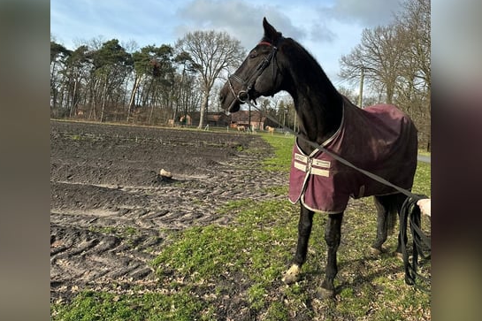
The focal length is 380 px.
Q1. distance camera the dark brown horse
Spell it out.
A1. Ten feet.

